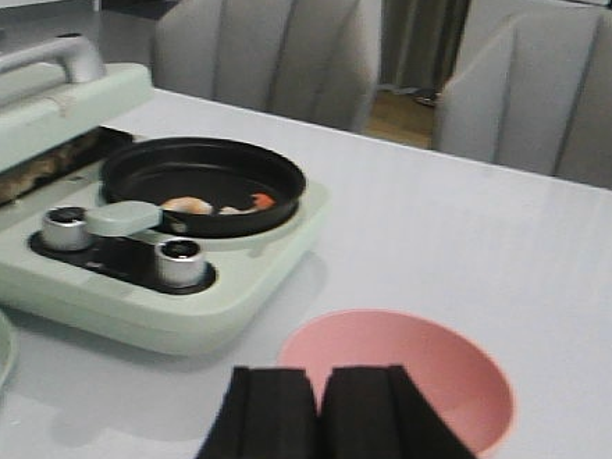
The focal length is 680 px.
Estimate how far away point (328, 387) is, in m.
0.105
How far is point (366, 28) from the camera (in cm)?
129.0
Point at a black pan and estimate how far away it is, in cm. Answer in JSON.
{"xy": [221, 173], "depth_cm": 61.6}
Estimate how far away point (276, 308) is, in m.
0.529
